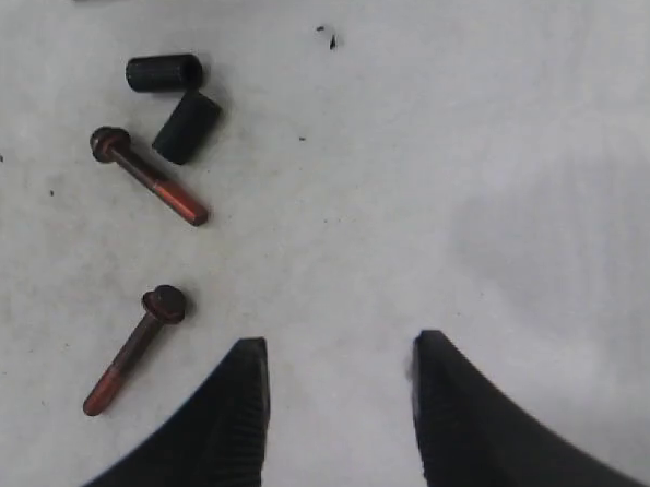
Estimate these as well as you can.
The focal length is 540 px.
Comparing point (108, 442) and point (332, 356), the smaller distance from the camera belongs to point (332, 356).
By my estimate, point (533, 294) is 0.191 metres from the camera.
Point (613, 167) has a depth from the camera of 0.185 metres.
Looking at point (614, 16) and point (93, 156), what sits nearer the lens is point (614, 16).
By my estimate, point (563, 307) is 0.187 metres from the camera.
Point (108, 442) and point (563, 307) are 0.207 metres apart.
